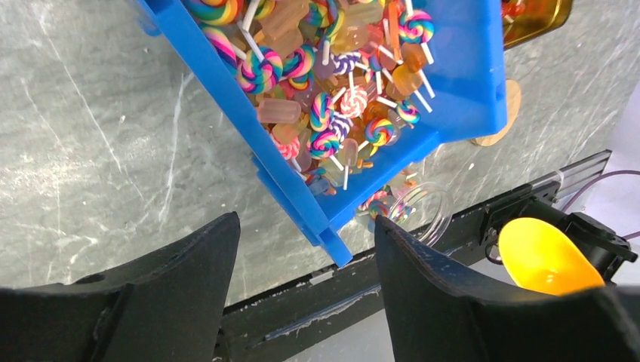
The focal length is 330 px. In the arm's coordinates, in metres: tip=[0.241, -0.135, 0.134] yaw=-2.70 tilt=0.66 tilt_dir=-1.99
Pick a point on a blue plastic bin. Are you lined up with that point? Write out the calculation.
Blue plastic bin: pixel (465, 75)
Spot straight below the gripper: (289, 204)
Gap right in the image ≈ 0.135 m
Gap up in the image ≈ 0.051 m
Image right, in the arm's axes = (cos(yaw), sin(yaw)) = (cos(-2.70), sin(-2.70)) = (-0.904, -0.427)
Image up, in the arm's axes = (-sin(yaw), cos(yaw)) = (0.427, -0.904)
Move = gap right * image right + gap up * image up = 0.135 * (-0.904, -0.427) + 0.051 * (0.427, -0.904) = (-0.100, -0.104) m
New position = tip + move = (0.241, -0.135) + (-0.100, -0.104) = (0.141, -0.239) m
Distance to move = sqrt((-0.100)^2 + (-0.104)^2) = 0.144 m
Lined up (within 0.02 m)? 0.144 >= 0.02, so no
